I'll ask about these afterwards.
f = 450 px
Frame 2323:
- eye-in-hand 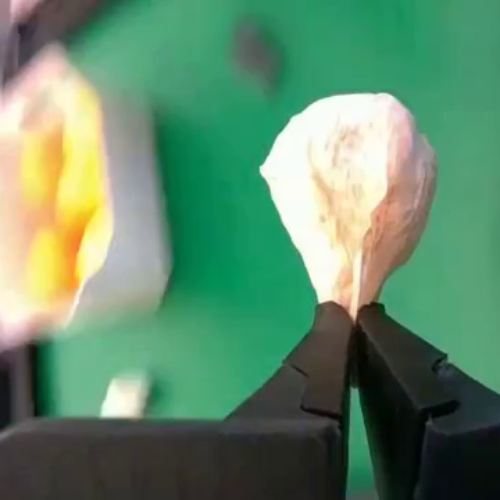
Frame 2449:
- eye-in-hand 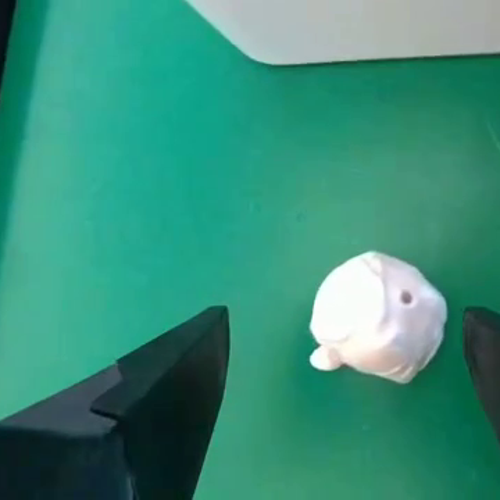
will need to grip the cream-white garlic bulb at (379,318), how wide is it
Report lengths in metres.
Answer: 0.035 m
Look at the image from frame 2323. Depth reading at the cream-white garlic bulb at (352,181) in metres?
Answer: 0.106 m
